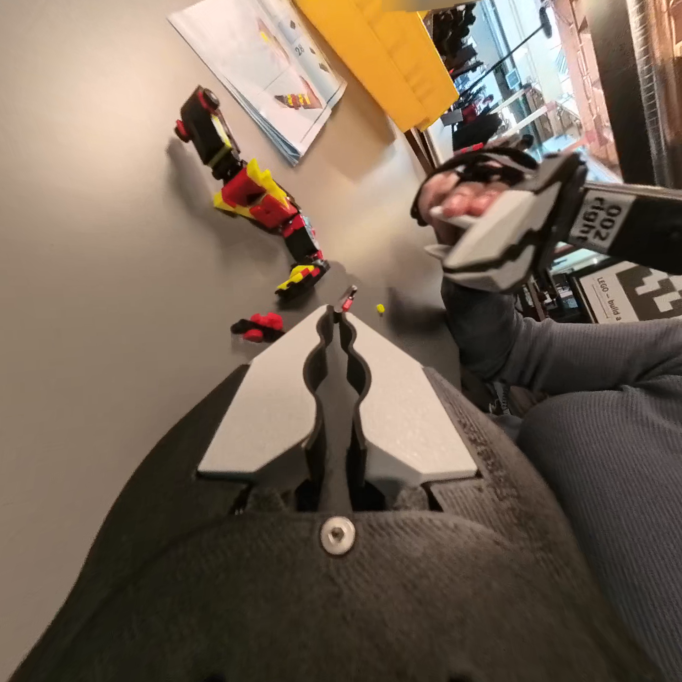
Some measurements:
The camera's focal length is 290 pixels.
From this vantage point, how far off is the grey table located at (92, 221)?
a: 0.226 m b: 0.105 m c: 0.049 m
Answer:
b
Farther one, the yellow bin located at (380, 59) or the small yellow stud located at (380, 308)?
a: the yellow bin b: the small yellow stud
Answer:
a
Calculate the distance from the instruction booklet located at (265, 74) to the grey table located at (92, 221).
a: 0.902 m b: 0.097 m c: 0.428 m d: 0.204 m
Answer:
d
If I'm looking through this camera, how far away is the instruction booklet located at (265, 74)?
a: 0.335 m b: 0.222 m
Answer:
b
What distance separates pixel (269, 71) from the camera?
a: 1.034 m b: 0.622 m c: 0.374 m d: 0.225 m
Answer:
d
Estimate the real-world distance between the lego model located at (251, 191) and the yellow bin located at (380, 59).
a: 0.147 m b: 0.431 m c: 0.252 m d: 0.086 m
Answer:
b
